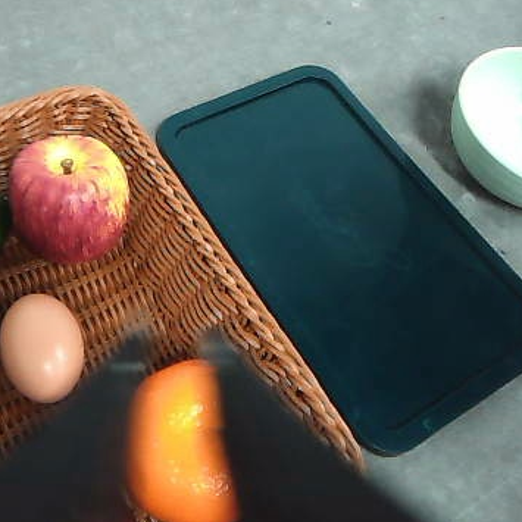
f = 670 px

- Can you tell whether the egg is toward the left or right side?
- Left
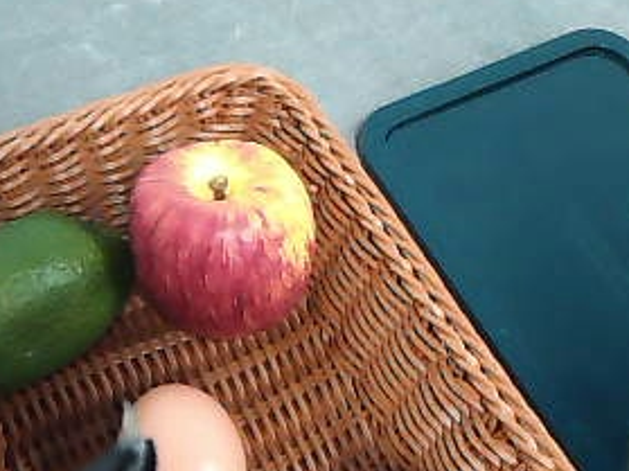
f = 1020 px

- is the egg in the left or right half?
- Left
